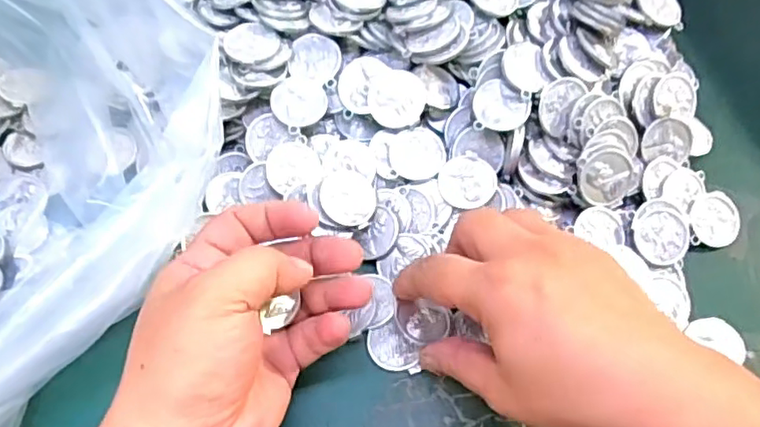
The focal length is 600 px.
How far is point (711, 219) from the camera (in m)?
0.325
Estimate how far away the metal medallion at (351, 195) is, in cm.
31.3
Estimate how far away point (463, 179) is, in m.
0.309
